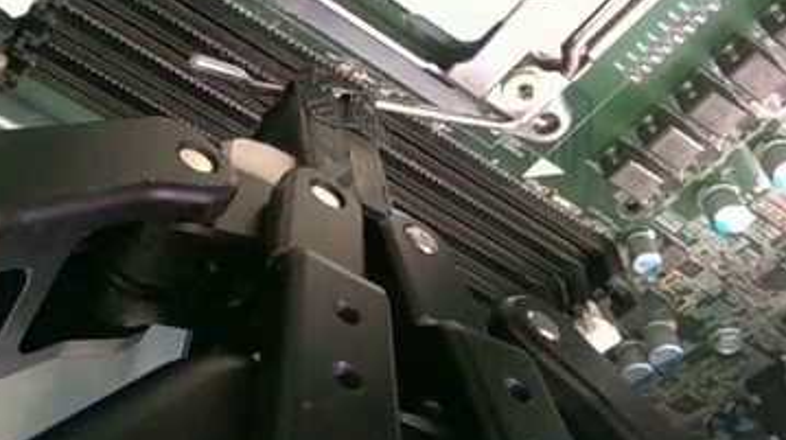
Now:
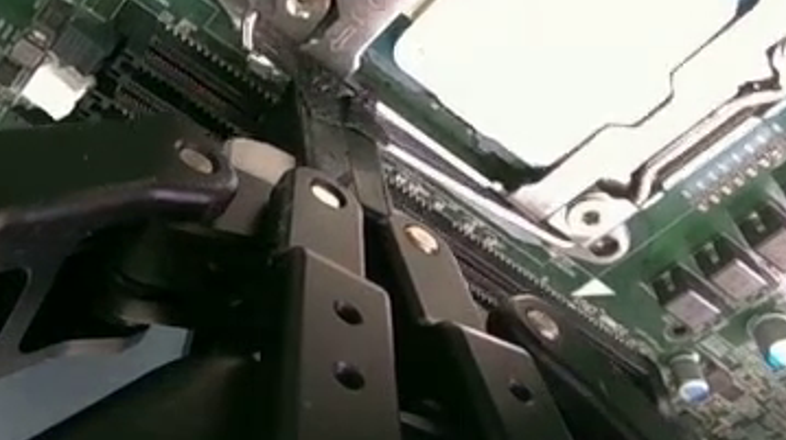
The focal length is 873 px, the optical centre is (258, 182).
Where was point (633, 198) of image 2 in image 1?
[564, 70]
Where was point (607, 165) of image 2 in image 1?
[534, 38]
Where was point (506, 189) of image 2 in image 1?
[442, 68]
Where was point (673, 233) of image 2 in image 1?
[612, 107]
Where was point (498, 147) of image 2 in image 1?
[430, 27]
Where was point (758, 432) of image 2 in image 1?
[723, 309]
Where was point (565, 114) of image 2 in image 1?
out of view
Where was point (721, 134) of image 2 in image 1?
out of view
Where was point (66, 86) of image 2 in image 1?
out of view
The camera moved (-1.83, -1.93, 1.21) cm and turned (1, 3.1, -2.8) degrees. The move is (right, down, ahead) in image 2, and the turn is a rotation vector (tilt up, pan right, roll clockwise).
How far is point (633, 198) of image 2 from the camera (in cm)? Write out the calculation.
Same point in image 1: (564, 70)
Lens distortion: small
Corrected for the turn = (564, 70) rotated by (-1, -3.1, 2.8) degrees = (516, 101)
Disparity in x = 516 - 633 = -117 px
Pixels from centre = 516 - 258 = 258 px
Depth = (focal length * move right - pixels from centre * move ahead) / disparity = (873 * (-1.83) - 258 * 1.21) / (-117) = (-1597.59 - 312.18) / (-117) = -1909.77 / (-117) = 16.3 cm
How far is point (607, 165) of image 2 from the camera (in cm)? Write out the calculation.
Same point in image 1: (534, 38)
Lens distortion: small
Corrected for the turn = (534, 38) rotated by (-1, -3.1, 2.8) degrees = (488, 68)
Disparity in x = 488 - 607 = -119 px
Pixels from centre = 488 - 258 = 230 px
Depth = (focal length * move right - pixels from centre * move ahead) / disparity = (873 * (-1.83) - 230 * 1.21) / (-119) = (-1597.59 - 278.3) / (-119) = -1875.89 / (-119) = 15.8 cm
